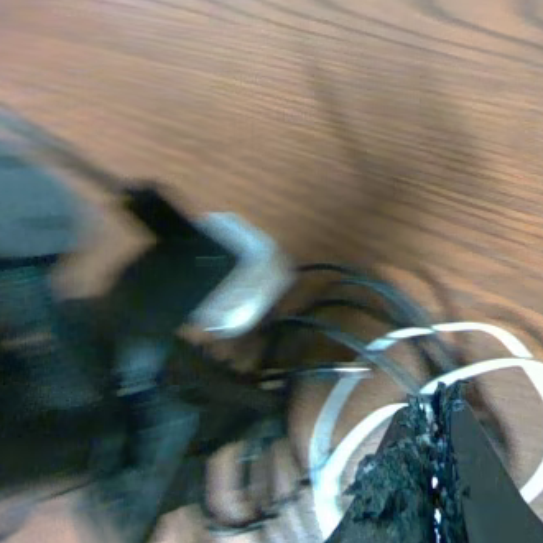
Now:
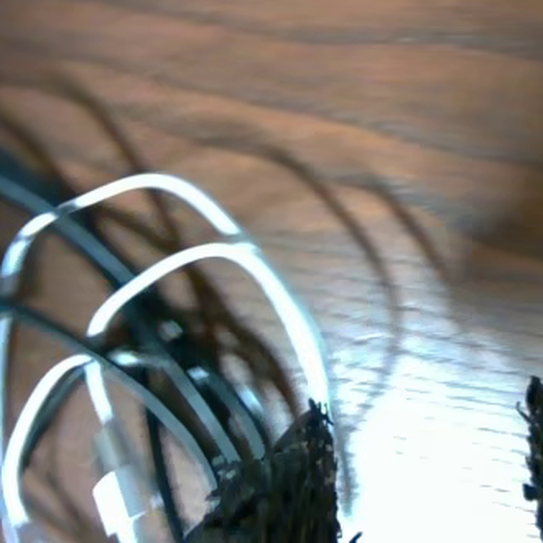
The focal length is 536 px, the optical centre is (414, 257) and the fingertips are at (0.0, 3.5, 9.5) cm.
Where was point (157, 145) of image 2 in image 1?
[467, 312]
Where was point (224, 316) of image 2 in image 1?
[486, 405]
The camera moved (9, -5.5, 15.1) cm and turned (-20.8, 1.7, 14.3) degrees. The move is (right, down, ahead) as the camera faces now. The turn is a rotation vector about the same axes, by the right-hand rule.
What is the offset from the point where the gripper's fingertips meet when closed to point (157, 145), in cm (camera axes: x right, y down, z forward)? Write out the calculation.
Match in image 1: (467, 312)
Lens distortion: small
With the camera's turn undone = (467, 312) rotated by (20.8, -1.7, -14.3) degrees = (440, 103)
Parallax in x = 440 - 157 = 283 px
Pixels from centre = 440 - 414 = 26 px
Depth = (focal length * move right - pixels from centre * move ahead) / parallax = (536 * 9 - 26 * 15.1) / 283 = (4824 - 392.6) / 283 = 4431.4 / 283 = 15.7 cm
Right of the camera = (x - centre x) * depth / focal length = (157 - 414) * 15.7 / 536 = -7.5 cm
Down from the camera = (y - centre y) * depth / focal length = (145 - 257) * 15.7 / 536 = -3.3 cm
Offset = (right, down, depth) - fingertips = (-7.5, -3.3, 15.7) - (0.0, 3.5, 9.5) = (-7.5, -6.8, 6.2) cm
Would closing now pinch that exact spot? no
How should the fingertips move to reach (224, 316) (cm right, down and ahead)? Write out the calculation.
Match in image 1: (486, 405)
Lens distortion: small
With the camera's turn undone = (486, 405) rotated by (20.8, -1.7, -14.3) degrees = (478, 189)
Parallax in x = 478 - 224 = 254 px
Pixels from centre = 478 - 414 = 64 px
Depth = (focal length * move right - pixels from centre * move ahead) / parallax = (536 * 9 - 64 * 15.1) / 254 = (4824 - 966.4) / 254 = 3857.6 / 254 = 15.2 cm
Right of the camera = (x - centre x) * depth / focal length = (224 - 414) * 15.2 / 536 = -5.4 cm
Down from the camera = (y - centre y) * depth / focal length = (316 - 257) * 15.2 / 536 = 1.7 cm
Offset = (right, down, depth) - fingertips = (-5.4, 1.7, 15.2) - (0.0, 3.5, 9.5) = (-5.4, -1.8, 5.7) cm
Would closing now pinch that exact spot? no
